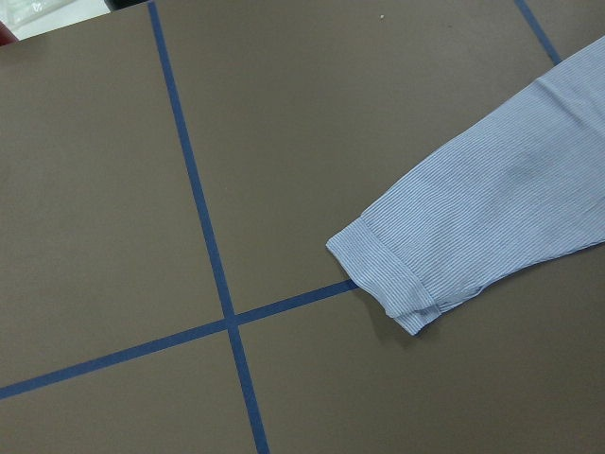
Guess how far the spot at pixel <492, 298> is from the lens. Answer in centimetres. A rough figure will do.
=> 39 cm
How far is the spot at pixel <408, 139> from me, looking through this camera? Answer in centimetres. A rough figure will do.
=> 45 cm
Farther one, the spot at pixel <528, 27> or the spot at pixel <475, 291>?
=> the spot at pixel <528, 27>
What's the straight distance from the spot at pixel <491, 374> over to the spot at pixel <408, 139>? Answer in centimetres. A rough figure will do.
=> 23 cm
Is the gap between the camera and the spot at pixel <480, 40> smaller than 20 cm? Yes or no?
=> no
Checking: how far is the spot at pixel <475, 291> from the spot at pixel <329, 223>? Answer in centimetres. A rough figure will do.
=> 15 cm
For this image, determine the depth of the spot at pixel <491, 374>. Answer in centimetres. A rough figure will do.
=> 37 cm
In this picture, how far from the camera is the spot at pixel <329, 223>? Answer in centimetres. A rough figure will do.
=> 42 cm
